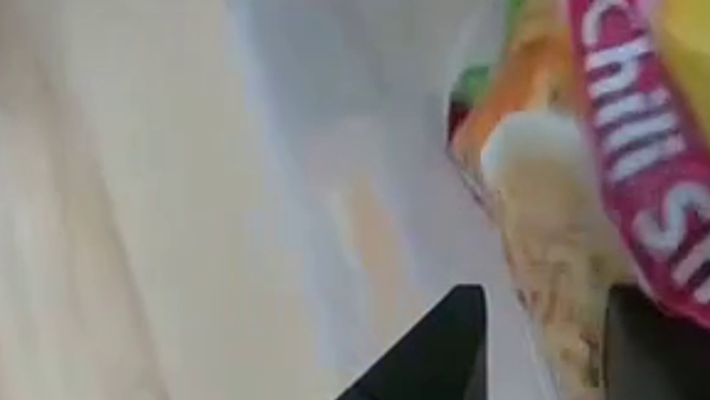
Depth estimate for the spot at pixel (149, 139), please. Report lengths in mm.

It's about 204 mm away.

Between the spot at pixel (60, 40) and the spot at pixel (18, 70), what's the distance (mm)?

They're about 14 mm apart.

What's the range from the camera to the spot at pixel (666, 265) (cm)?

8.8 cm, roughly.

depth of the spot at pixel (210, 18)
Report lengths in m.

0.196 m, roughly.

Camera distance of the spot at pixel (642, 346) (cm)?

Around 8.3 cm.

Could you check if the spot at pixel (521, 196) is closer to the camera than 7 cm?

No

